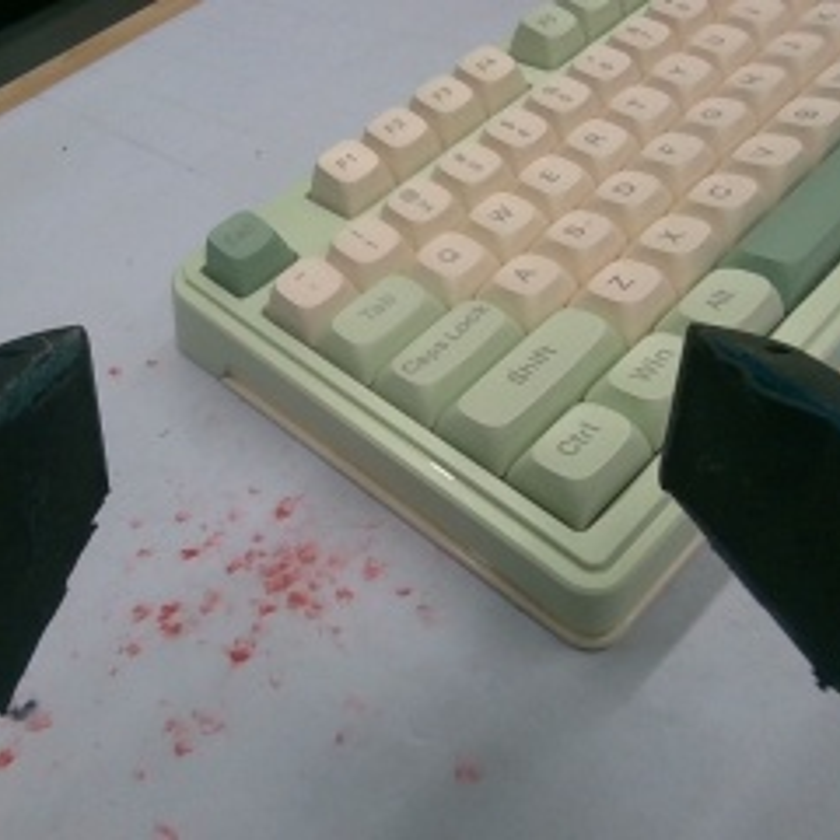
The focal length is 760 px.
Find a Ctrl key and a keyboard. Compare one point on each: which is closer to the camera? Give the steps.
Ctrl key: pixel (586, 460), depth: about 13.8 cm
Keyboard: pixel (715, 162), depth: about 18.9 cm
Comparison: 13.8 < 18.9
Closer to the camera: Ctrl key
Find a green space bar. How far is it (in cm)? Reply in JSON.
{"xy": [806, 232], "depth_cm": 16.3}
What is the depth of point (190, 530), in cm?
18.5
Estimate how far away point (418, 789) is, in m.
0.135
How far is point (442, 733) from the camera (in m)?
0.140
